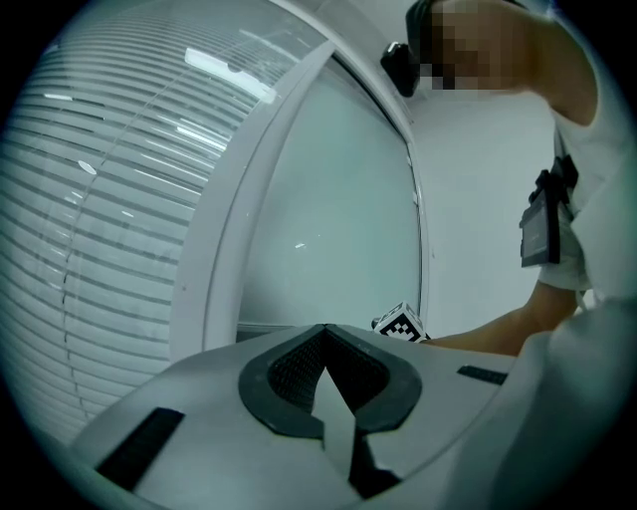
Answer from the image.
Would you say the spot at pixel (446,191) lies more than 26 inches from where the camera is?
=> Yes
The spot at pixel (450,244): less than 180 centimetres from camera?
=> Yes
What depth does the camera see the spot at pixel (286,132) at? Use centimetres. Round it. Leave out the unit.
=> 20
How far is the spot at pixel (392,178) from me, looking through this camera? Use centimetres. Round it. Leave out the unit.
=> 67
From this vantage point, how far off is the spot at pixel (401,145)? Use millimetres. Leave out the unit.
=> 872
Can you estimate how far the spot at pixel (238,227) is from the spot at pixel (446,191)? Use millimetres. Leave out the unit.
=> 1324
